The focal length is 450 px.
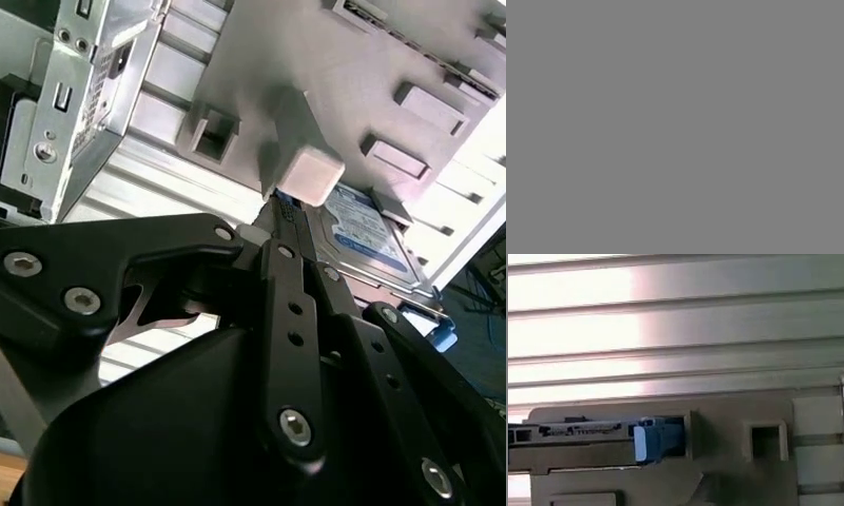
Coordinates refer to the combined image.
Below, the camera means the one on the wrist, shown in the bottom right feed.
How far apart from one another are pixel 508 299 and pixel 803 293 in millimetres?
249

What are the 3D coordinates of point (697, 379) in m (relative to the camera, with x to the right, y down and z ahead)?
(0.018, 0.000, 0.373)

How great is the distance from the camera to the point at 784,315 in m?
0.366

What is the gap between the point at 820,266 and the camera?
36.5 cm

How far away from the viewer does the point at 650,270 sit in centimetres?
38.5

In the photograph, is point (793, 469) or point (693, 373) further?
point (693, 373)

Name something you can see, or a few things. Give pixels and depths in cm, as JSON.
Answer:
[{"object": "disk", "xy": [574, 444], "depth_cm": 22.3}]

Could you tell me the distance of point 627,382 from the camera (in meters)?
0.381

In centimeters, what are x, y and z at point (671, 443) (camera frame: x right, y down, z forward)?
(-0.3, 4.0, 28.8)

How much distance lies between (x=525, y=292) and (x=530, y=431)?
0.206 meters

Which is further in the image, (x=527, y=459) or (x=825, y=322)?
(x=825, y=322)

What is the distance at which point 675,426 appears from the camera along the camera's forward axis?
0.309 metres

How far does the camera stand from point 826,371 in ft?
1.175

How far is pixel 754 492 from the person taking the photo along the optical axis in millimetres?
353

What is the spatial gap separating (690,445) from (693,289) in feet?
0.437

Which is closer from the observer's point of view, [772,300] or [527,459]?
[527,459]

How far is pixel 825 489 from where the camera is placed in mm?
353

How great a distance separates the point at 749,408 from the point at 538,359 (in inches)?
7.19
